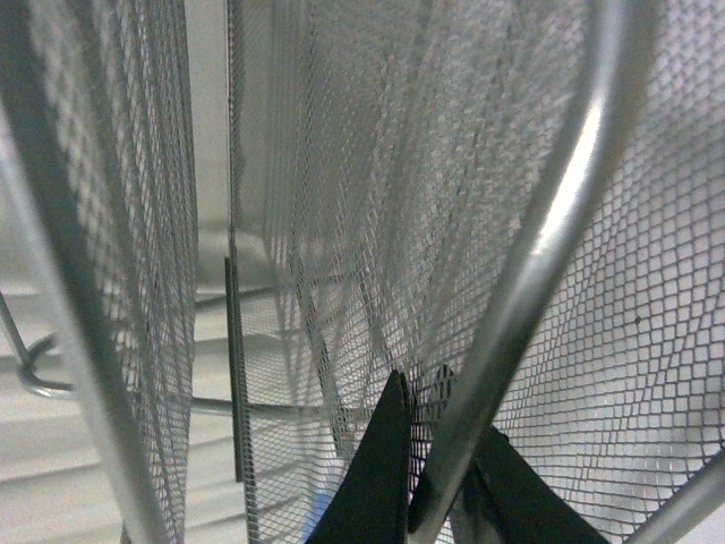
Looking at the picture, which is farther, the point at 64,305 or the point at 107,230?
the point at 107,230

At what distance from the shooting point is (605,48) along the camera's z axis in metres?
0.13

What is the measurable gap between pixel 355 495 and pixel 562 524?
2.9 cm

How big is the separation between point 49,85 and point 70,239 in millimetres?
28

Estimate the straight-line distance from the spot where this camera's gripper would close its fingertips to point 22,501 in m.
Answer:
0.61

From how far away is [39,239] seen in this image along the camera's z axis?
6.7cm

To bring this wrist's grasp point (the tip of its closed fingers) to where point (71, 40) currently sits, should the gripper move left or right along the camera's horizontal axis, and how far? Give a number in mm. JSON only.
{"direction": "left", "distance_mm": 67}

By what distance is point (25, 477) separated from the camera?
1.615ft

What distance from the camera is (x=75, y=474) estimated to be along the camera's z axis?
516 mm

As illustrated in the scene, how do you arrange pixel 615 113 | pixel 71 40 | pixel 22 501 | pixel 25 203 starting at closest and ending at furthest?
pixel 25 203 → pixel 71 40 → pixel 615 113 → pixel 22 501

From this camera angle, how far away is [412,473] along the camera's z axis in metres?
0.08

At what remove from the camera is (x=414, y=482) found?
79 mm

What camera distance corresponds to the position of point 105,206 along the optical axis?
11.0 centimetres

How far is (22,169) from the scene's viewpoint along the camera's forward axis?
0.07m

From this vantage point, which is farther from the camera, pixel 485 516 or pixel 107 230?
pixel 107 230

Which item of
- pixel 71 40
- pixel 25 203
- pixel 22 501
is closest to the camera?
pixel 25 203

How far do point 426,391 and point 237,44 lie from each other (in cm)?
28.0

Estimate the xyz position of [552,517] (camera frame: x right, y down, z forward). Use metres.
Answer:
(0.026, 0.033, 0.062)

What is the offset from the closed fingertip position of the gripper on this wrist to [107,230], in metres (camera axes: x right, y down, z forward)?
(-0.070, -0.034, 0.009)

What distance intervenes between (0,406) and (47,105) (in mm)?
484

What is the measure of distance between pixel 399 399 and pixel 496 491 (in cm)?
2.2

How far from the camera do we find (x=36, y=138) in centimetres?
6.7

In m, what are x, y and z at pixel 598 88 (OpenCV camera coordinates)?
(0.068, -0.054, 0.129)

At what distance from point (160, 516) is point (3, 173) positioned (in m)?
0.08

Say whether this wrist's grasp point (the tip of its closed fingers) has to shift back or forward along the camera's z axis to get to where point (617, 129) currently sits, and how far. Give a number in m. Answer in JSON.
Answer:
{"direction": "forward", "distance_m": 0.030}

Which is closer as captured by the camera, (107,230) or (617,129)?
(107,230)

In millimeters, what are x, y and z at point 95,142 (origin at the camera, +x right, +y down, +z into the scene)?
(-63, -32, 105)
